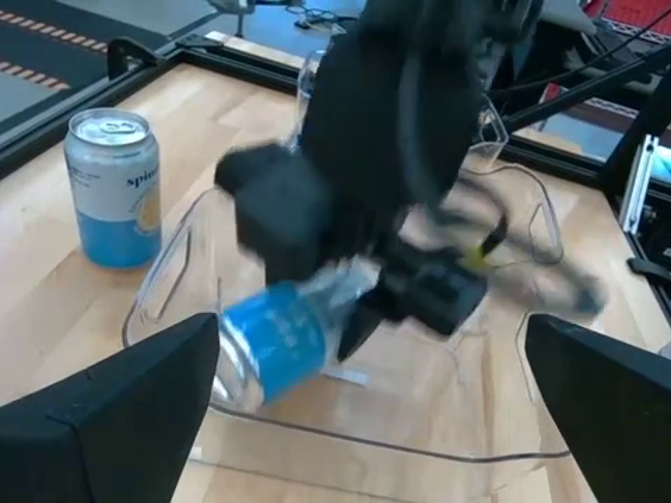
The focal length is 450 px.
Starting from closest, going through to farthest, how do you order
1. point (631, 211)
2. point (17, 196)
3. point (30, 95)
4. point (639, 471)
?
point (639, 471) < point (17, 196) < point (631, 211) < point (30, 95)

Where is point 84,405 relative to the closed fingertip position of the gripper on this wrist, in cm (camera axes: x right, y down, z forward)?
(-4.6, 0.1, -4.7)

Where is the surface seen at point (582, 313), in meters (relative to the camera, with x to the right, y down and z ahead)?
(0.270, 0.068, 0.489)

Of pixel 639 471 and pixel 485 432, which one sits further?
pixel 485 432

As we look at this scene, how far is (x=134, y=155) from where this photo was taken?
0.335 m

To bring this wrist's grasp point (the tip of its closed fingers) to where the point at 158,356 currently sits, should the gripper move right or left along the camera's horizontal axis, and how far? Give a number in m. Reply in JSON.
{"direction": "left", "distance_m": 0.042}

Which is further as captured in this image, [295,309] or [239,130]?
[239,130]

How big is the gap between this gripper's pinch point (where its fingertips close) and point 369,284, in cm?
15.7

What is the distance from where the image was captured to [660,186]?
31.84 inches

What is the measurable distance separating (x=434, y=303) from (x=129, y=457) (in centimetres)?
17.8

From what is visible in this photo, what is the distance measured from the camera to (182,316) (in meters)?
0.373

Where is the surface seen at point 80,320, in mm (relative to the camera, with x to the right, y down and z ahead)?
(-197, 53, 348)

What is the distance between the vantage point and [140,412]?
0.072 m

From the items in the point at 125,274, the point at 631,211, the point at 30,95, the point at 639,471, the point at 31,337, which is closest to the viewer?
the point at 639,471

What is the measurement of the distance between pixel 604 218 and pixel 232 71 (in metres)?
0.628

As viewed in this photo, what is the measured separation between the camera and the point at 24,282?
1.185 ft

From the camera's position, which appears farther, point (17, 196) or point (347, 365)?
point (17, 196)

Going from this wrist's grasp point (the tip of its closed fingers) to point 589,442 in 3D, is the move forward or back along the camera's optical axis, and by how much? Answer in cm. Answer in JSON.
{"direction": "back", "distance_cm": 2.6}

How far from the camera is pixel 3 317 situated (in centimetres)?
33.5

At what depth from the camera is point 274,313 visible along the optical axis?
0.812ft

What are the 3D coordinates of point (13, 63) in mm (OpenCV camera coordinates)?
(-1825, -1065, 2561)

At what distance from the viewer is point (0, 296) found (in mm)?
348

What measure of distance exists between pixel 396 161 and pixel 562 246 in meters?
0.517

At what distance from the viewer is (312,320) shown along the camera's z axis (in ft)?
0.842

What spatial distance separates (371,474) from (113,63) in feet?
2.205

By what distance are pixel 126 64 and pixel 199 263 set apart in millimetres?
429

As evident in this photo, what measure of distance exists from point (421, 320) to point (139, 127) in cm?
26.0
